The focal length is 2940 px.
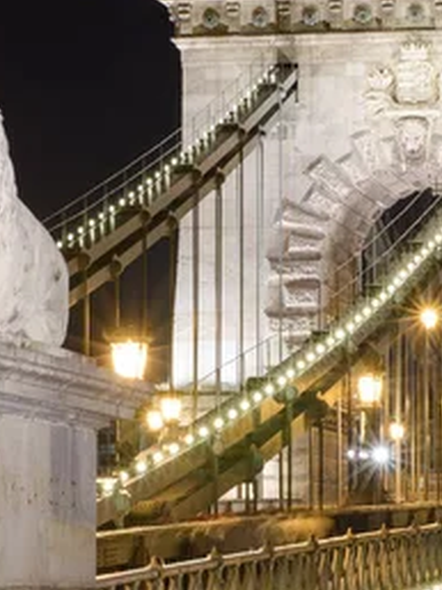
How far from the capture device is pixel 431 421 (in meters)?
70.0

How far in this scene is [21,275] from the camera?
40.7 ft

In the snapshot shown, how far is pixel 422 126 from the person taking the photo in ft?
198

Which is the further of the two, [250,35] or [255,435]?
[250,35]

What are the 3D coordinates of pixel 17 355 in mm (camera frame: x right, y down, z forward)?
(-827, 246, 11921)

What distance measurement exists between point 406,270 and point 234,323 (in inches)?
418

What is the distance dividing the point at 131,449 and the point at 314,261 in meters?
18.2

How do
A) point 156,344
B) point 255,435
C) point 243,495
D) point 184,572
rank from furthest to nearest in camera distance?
point 156,344, point 243,495, point 255,435, point 184,572

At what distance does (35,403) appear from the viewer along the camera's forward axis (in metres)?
12.4

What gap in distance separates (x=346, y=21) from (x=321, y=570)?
3684 centimetres

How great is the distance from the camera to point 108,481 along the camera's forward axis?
33298 millimetres

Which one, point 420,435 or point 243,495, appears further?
point 420,435

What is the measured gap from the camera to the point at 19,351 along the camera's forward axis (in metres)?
12.0

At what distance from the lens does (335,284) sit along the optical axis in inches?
2419

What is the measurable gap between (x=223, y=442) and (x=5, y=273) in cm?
2894

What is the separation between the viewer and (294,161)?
6051 centimetres

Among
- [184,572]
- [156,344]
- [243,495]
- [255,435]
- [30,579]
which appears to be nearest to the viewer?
[30,579]

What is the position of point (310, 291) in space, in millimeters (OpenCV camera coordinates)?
(1823, -70, 59994)

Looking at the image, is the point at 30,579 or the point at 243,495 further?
the point at 243,495

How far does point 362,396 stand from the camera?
44.1 m

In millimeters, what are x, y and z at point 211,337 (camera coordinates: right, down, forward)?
(-187, 866, 60095)

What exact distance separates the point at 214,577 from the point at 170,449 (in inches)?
619

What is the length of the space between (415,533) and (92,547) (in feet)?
51.9
